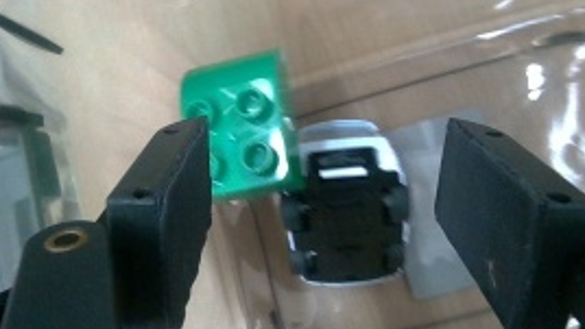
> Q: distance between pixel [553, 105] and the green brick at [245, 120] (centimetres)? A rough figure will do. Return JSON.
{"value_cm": 14}
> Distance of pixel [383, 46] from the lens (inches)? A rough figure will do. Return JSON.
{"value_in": 8}
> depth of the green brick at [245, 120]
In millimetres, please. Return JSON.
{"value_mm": 139}
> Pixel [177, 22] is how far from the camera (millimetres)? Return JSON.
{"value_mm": 220}
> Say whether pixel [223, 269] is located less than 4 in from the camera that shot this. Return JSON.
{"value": false}
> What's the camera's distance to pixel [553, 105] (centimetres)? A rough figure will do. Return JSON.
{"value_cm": 20}
